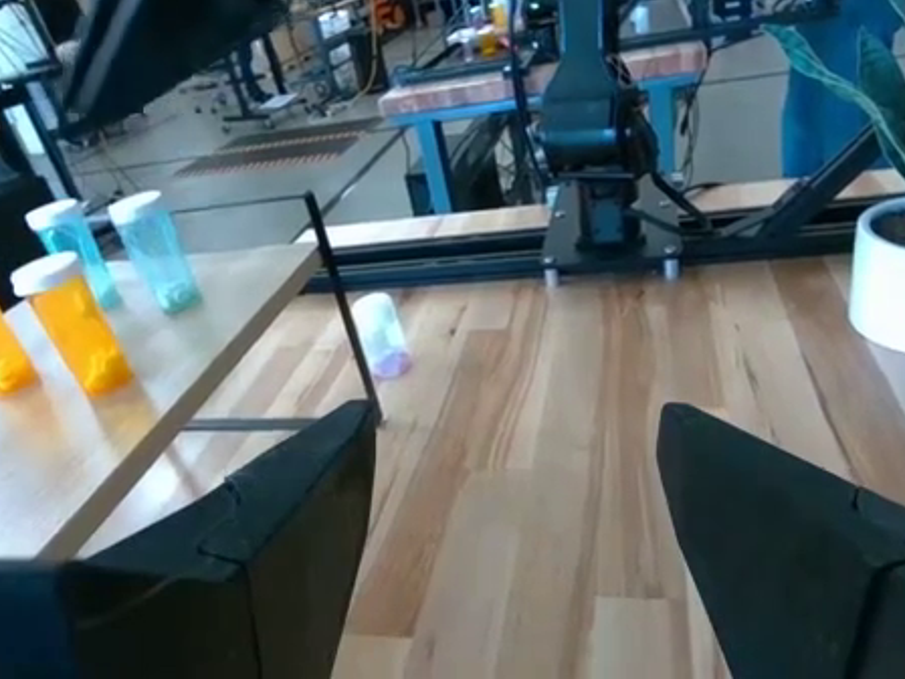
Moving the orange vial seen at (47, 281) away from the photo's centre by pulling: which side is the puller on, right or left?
left
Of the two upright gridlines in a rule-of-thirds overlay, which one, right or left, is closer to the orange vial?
left
